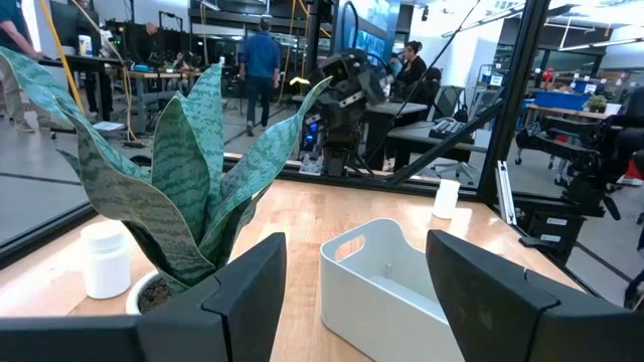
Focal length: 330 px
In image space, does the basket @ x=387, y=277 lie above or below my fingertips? below
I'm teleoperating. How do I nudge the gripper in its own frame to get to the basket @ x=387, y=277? right by 71 mm, then down by 203 mm, then forward by 261 mm
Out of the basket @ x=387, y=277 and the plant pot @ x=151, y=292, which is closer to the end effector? the plant pot
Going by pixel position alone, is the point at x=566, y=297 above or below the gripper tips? below
